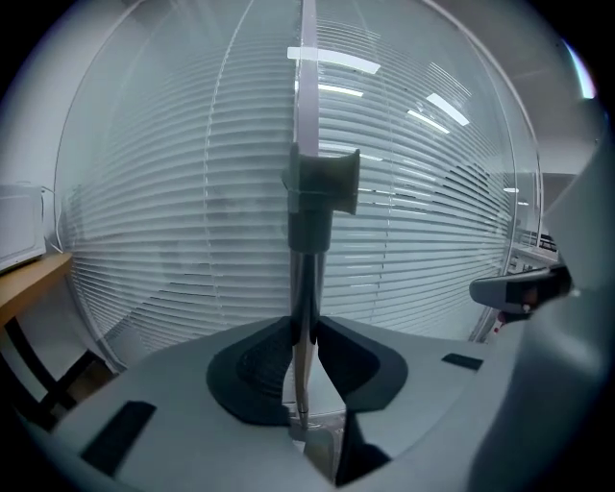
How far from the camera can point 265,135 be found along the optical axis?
19.7 cm

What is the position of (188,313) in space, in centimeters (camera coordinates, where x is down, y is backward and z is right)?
(15.1, -24.8, -26.1)

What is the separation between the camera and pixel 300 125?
0.626 feet

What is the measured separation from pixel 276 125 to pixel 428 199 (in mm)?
338

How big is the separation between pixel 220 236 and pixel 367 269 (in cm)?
28.1

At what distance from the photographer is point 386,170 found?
235mm

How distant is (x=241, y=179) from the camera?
0.683ft

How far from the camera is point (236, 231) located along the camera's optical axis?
8.87 inches

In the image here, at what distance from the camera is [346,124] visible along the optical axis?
0.207m

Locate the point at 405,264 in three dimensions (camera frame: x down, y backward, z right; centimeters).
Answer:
(4.4, -29.2, 22.0)

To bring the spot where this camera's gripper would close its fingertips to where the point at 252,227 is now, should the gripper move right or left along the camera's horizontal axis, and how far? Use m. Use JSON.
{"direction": "left", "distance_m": 0.099}

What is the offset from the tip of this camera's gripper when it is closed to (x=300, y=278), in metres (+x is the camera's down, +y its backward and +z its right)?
(-0.033, 0.021, -0.013)

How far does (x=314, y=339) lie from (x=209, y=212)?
9.43 inches

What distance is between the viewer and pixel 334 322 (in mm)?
90

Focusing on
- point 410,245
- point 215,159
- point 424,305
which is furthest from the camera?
point 424,305

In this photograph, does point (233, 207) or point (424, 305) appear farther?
point (424, 305)

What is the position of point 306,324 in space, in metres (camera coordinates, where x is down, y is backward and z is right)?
(0.057, -0.096, -0.001)

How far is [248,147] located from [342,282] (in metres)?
0.295

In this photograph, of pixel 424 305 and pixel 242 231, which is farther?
pixel 424 305

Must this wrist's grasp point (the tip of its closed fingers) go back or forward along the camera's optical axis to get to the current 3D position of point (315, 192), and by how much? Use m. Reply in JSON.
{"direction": "back", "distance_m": 0.036}

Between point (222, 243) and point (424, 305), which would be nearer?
point (222, 243)

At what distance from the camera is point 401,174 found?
0.240 meters

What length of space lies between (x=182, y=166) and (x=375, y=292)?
0.453m

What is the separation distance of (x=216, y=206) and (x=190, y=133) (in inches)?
5.88

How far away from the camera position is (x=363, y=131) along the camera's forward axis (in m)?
0.213

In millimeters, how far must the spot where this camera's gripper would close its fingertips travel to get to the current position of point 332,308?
201

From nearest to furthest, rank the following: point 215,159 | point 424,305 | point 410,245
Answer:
1. point 215,159
2. point 410,245
3. point 424,305
